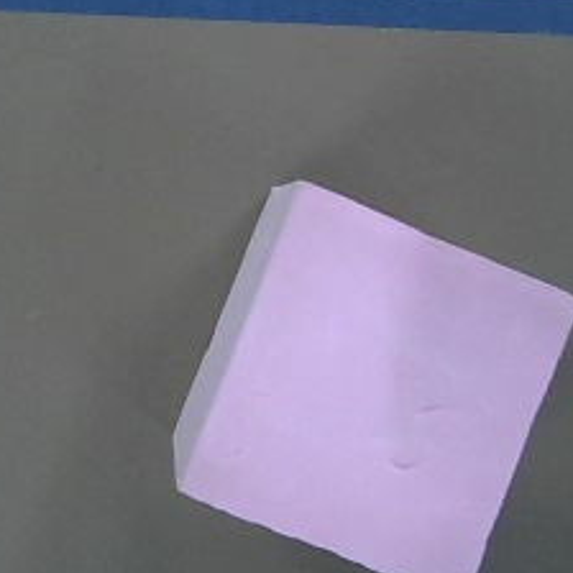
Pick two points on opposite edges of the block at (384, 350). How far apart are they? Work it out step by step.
True size ≈ 6.1 cm
Opposite edges: (310, 541), (429, 239)
Apparent size = √((429 - 310)² + (541 - 239)²) = 325 px
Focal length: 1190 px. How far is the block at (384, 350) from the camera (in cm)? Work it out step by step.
Distance = focal length · true size / apparent size = 1190 · 6.1 / 325 = 22.3 cm
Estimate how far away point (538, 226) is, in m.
0.288
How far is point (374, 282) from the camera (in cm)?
22.5
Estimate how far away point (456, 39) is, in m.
0.286
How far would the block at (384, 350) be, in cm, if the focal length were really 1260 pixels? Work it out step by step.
Distance = focal length · true size / apparent size = 1260 · 6.1 / 325 = 23.6 cm
